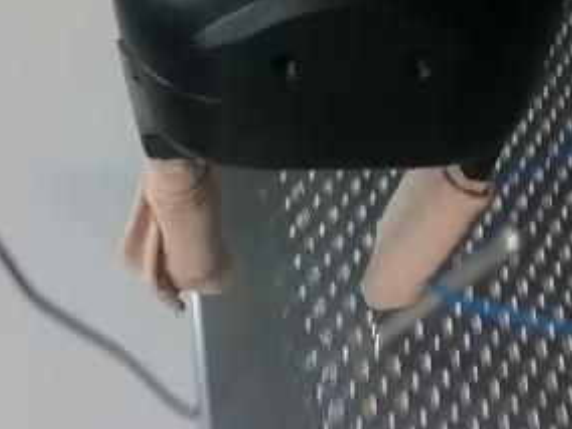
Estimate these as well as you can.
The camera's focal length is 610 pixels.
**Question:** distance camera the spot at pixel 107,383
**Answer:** 34.4 cm

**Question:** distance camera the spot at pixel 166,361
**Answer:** 35.6 cm

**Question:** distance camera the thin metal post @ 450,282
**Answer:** 28.7 cm

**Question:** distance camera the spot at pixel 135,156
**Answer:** 40.7 cm

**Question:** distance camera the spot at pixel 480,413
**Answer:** 37.2 cm

